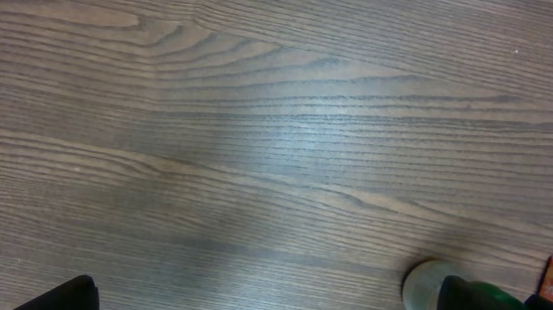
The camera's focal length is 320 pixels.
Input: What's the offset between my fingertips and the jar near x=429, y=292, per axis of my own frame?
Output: 4.7 cm right, then 0.5 cm up, then 0.5 cm back.
